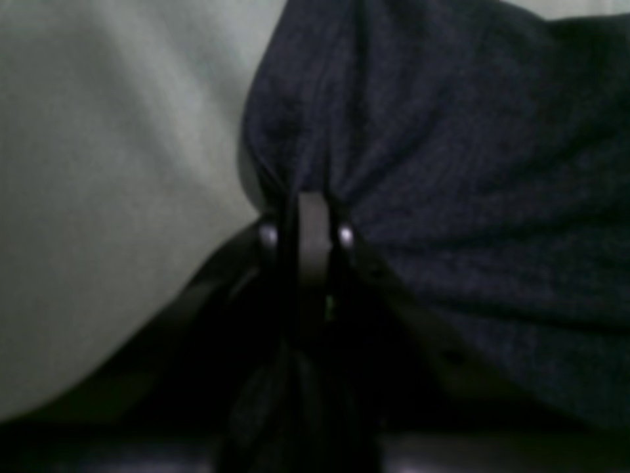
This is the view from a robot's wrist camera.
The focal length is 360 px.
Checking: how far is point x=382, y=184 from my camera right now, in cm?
It's 13.4 centimeters away.
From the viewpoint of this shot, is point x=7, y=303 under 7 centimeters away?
No.
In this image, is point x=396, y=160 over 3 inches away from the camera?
Yes.
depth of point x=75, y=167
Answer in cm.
Point x=75, y=167 sits about 12.6 centimeters away.
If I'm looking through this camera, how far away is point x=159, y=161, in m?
I'd estimate 0.127 meters.
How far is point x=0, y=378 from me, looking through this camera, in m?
That's 0.103 meters.
